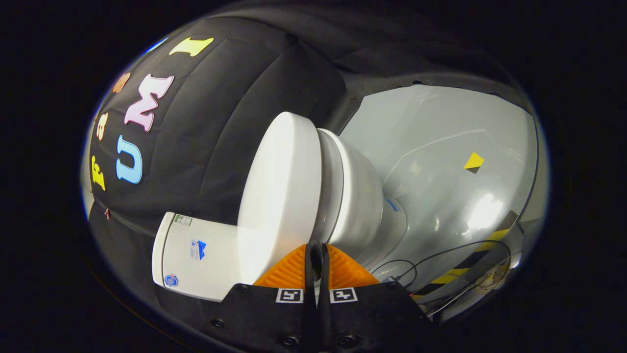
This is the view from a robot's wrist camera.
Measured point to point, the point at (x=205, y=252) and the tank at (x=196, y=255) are 1.3 inches apart.
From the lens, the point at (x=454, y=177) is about 11.4 inches away.
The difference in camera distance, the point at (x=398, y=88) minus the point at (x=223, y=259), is 7.8 inches.
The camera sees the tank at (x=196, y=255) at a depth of 12.1 inches.
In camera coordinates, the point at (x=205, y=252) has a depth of 13.0 inches.
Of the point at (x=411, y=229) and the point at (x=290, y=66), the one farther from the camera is the point at (x=290, y=66).
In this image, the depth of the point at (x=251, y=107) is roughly 24.5 inches.
